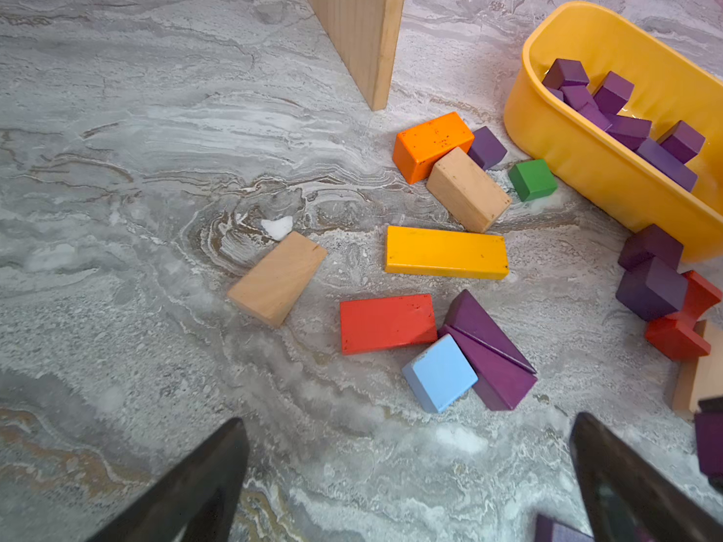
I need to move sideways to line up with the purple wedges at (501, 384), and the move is 53 mm right.
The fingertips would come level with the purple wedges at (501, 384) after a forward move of 74 mm.
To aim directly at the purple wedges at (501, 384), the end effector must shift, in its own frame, down.
